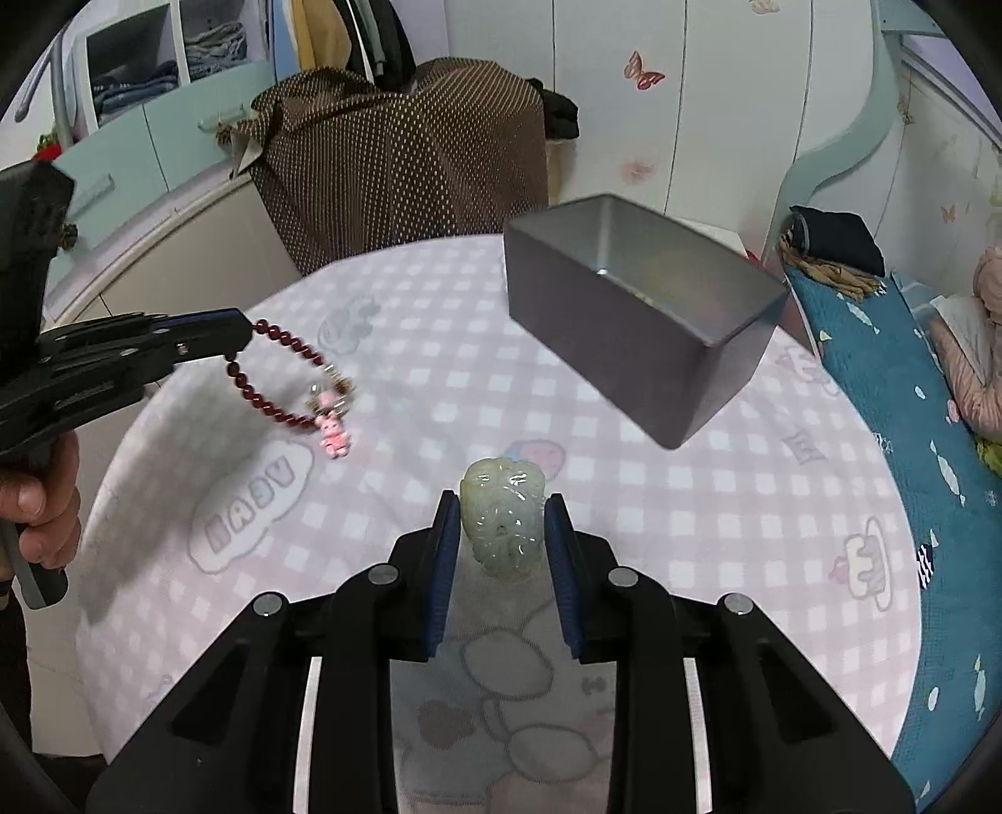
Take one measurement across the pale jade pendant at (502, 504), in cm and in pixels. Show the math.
Physical size ≈ 4.3 cm
Endpoints: (499, 579), (504, 456)
Size in pixels = √((504 - 499)² + (579 - 456)²) = 123 px
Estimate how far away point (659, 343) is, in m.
0.150
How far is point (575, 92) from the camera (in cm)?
89.9
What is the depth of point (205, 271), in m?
0.599
